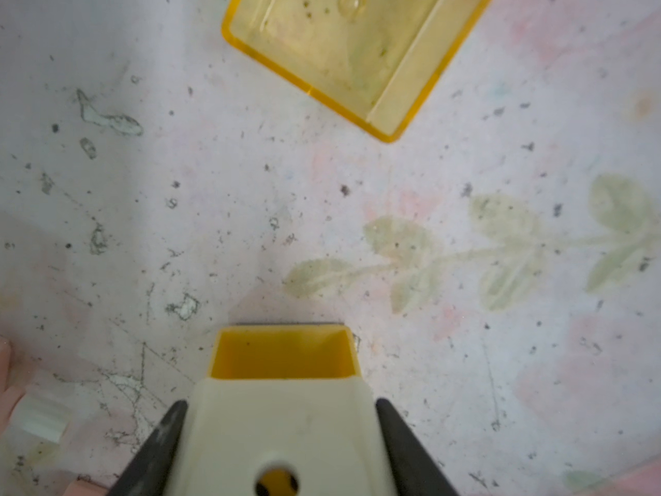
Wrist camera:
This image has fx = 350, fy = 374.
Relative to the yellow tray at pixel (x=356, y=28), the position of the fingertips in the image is lower.
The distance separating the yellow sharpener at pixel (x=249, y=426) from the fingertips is 2.1cm.
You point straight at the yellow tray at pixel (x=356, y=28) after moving 2.1cm right and 8.9cm up.
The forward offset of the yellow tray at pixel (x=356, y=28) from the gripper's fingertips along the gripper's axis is 4.6cm.
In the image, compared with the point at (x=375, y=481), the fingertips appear higher.
